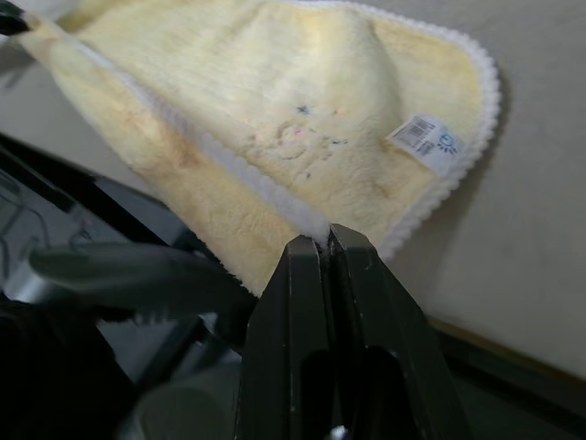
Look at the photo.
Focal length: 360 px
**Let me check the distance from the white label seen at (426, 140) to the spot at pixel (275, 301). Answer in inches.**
The distance is about 4.4 in.

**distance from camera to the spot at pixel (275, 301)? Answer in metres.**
The spot at pixel (275, 301) sits about 0.068 m away.

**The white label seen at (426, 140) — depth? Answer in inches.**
5.9 in, roughly.

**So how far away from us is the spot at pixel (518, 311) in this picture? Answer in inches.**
Estimated at 5.0 in.

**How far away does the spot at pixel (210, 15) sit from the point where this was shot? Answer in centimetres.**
The spot at pixel (210, 15) sits about 25.1 cm away.

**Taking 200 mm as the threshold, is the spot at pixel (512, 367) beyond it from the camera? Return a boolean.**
False

